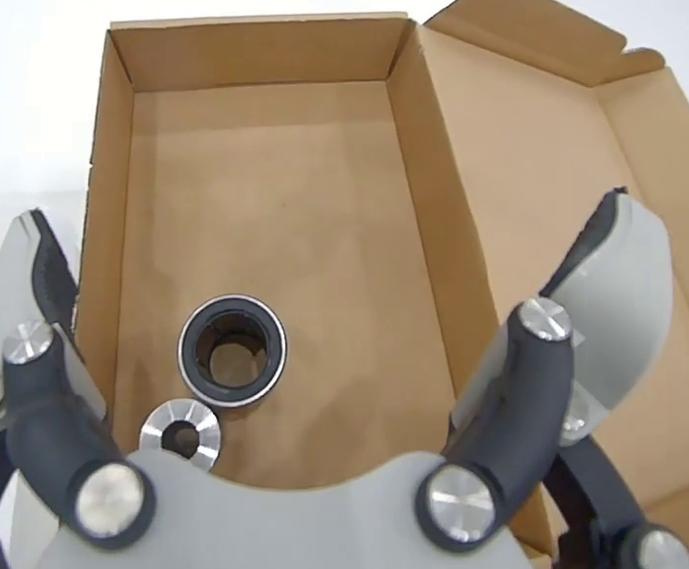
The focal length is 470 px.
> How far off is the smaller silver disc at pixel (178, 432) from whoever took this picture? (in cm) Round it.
It's 24 centimetres away.
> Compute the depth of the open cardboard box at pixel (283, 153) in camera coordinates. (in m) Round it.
The depth is 0.33 metres.
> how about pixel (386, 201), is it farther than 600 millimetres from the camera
Nope.
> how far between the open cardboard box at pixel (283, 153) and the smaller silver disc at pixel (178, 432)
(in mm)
Approximately 190 millimetres.
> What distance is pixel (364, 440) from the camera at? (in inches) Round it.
11 inches, roughly.
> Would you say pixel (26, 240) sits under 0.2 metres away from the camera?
Yep.
